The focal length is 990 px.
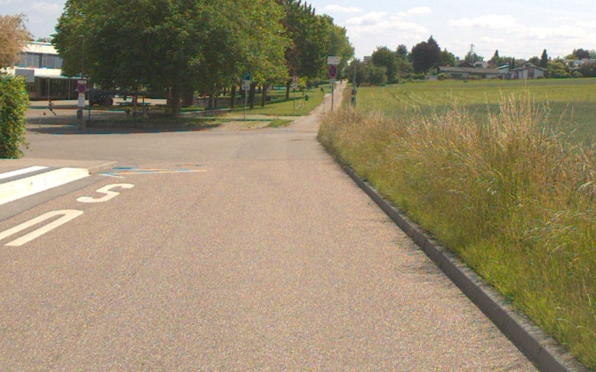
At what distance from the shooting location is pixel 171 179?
68.8ft

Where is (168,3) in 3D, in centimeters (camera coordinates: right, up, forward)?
(-864, 1156, 6550)

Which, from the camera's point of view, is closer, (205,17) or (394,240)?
(394,240)

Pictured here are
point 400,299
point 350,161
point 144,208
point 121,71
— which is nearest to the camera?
point 400,299

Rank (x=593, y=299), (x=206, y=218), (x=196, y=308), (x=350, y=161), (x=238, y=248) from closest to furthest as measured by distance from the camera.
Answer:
(x=593, y=299), (x=196, y=308), (x=238, y=248), (x=206, y=218), (x=350, y=161)

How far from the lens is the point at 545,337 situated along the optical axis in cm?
635

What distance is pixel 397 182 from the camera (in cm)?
1568

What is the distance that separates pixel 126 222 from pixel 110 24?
5585cm

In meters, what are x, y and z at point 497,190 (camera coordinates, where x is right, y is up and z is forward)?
(1.92, -0.04, 9.54)

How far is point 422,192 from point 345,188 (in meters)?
5.95

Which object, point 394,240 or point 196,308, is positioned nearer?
point 196,308

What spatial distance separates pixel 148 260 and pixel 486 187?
3558mm

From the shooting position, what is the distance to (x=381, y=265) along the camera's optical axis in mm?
9884

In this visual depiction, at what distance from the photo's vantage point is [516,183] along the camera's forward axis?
32.7 feet

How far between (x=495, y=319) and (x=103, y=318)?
286cm

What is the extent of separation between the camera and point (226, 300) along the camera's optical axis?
800 cm

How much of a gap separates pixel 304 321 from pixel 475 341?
1.26 m

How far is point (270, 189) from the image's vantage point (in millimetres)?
18904

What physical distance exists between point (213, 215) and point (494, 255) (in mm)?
6557

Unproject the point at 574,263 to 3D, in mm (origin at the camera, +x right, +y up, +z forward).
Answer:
(1980, -527, 7164)

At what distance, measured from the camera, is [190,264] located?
9.79 meters

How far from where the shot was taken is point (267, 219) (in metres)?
13.9

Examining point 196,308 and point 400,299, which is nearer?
point 196,308
